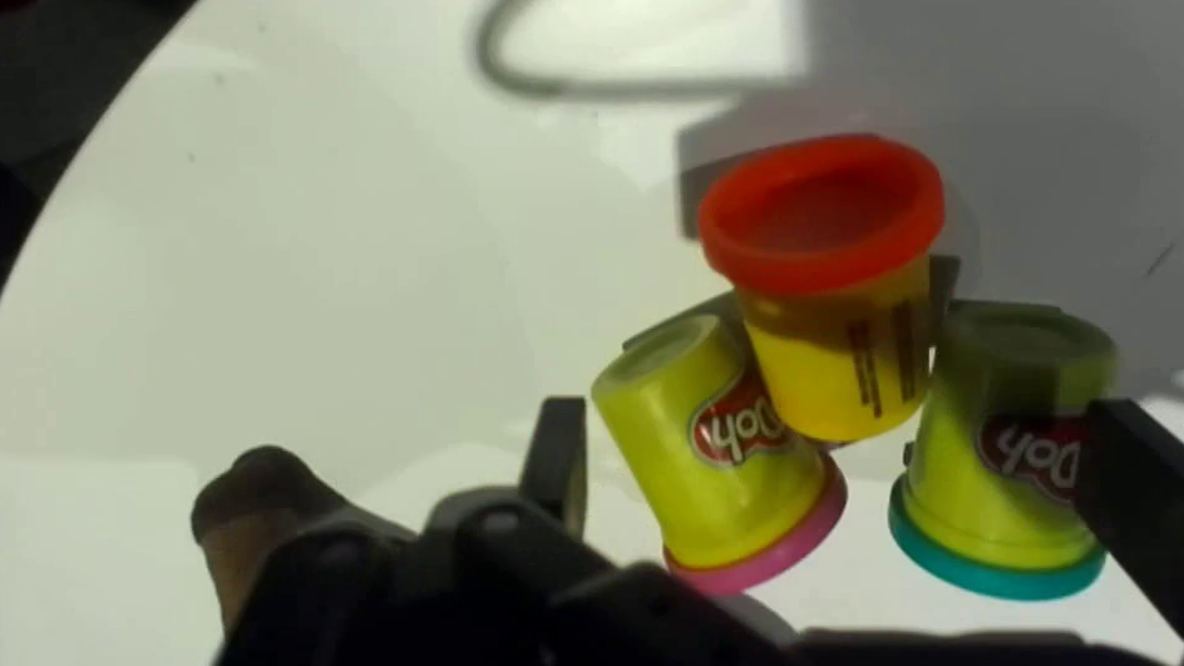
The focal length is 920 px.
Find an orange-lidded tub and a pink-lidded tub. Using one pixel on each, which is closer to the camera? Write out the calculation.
Orange-lidded tub: at (839, 348), depth ≈ 19.1 cm
Pink-lidded tub: at (690, 472), depth ≈ 21.7 cm
Depths: 19.1 < 21.7
Answer: orange-lidded tub
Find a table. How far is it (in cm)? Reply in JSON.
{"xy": [358, 259], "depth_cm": 24.9}
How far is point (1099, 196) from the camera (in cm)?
21.0
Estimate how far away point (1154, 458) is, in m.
0.14
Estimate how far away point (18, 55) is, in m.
0.25
